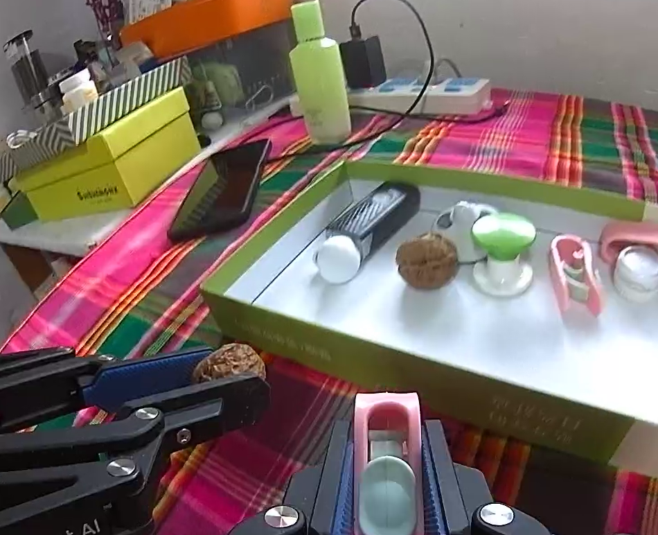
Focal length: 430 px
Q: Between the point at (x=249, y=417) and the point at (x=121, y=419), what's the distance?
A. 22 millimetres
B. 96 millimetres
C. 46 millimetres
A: C.
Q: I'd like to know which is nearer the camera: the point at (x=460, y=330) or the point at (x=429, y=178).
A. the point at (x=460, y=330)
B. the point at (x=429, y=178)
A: A.
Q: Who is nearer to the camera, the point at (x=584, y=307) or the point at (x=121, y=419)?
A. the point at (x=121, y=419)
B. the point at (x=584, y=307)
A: A.
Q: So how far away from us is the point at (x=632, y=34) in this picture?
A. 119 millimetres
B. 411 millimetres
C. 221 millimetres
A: B.
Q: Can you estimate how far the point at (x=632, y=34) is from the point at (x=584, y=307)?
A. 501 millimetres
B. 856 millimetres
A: A.
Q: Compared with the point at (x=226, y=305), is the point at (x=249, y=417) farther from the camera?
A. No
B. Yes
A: A.
